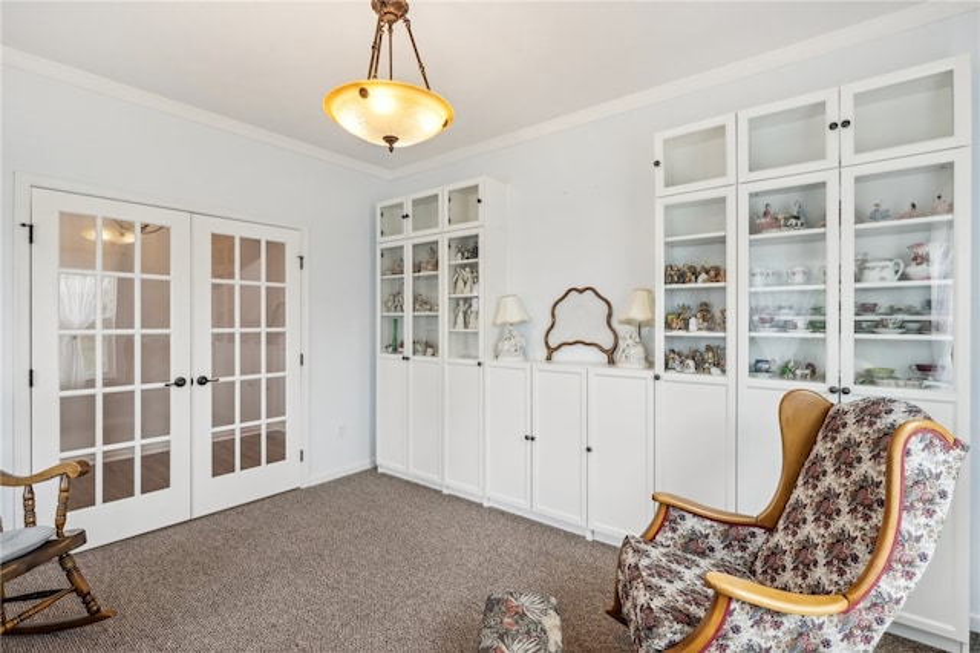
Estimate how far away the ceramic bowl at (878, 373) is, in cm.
221.7
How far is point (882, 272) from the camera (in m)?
2.22
